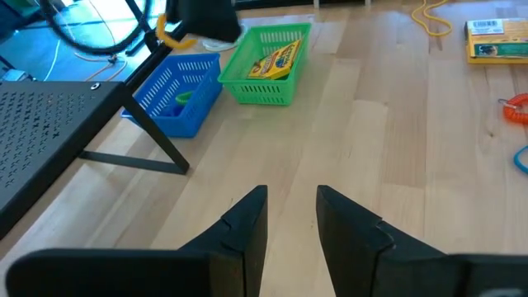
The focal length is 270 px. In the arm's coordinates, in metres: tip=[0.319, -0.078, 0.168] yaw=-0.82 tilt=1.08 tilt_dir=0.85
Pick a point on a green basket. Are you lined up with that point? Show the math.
Green basket: at (266, 38)
Going straight down, the gripper lands: below the picture
Offset right in the picture ≈ -0.034 m
Offset up in the picture ≈ 0.411 m
Picture right, in the arm's axes = (cos(yaw), sin(yaw)) = (cos(-0.82), sin(-0.82)) = (0.682, -0.731)
Picture up, in the arm's axes = (-sin(yaw), cos(yaw)) = (0.731, 0.682)
Move = offset right · picture right + offset up · picture up = -0.034 · (0.682, -0.731) + 0.411 · (0.731, 0.682) = (0.277, 0.305) m
Goal = tip + move = (0.319, -0.078) + (0.277, 0.305) = (0.596, 0.227) m
Length of the move = √(0.277² + 0.305²) = 0.412 m
Lined up (within 0.02 m)? 0.412 ≥ 0.02, so no
